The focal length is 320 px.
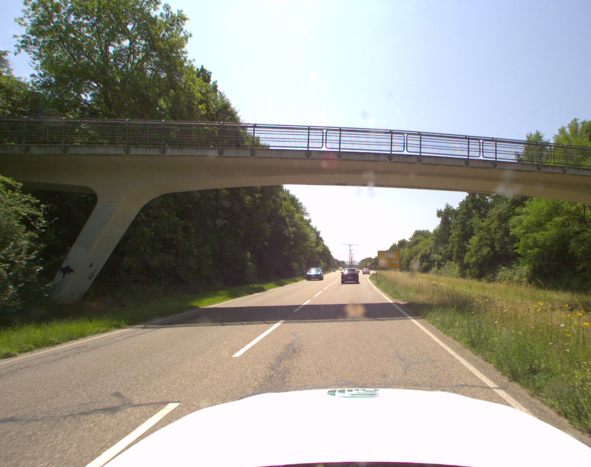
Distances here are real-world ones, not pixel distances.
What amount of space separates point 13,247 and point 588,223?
98.3 ft

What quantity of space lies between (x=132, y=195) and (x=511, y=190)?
17.1 m

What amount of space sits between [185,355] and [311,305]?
749 centimetres

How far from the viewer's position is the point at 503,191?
49.2ft

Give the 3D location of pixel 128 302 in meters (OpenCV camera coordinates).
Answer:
(-7.53, 3.22, 16.12)

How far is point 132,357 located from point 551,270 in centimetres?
3089

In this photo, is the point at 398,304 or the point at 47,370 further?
the point at 398,304

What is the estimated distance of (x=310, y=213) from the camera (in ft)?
185

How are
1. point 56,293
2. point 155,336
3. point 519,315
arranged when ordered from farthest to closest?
1. point 56,293
2. point 155,336
3. point 519,315

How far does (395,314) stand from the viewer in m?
9.88

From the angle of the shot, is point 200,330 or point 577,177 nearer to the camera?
point 200,330

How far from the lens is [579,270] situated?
2123 centimetres

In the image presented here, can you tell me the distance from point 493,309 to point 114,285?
17.0m

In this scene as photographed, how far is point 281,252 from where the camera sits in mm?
43396

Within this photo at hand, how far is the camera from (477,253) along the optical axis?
36212mm

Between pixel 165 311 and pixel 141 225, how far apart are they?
8.05 meters

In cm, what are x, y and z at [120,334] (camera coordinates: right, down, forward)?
(-410, 244, 833)

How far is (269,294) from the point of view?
1995 centimetres

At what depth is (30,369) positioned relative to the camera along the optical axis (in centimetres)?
566

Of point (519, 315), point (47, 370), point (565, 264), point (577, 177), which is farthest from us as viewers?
point (565, 264)

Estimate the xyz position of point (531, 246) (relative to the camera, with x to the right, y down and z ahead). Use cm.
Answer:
(2061, 99, 2509)

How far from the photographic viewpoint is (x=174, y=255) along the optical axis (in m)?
22.1

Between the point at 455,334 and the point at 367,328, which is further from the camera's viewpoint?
the point at 367,328
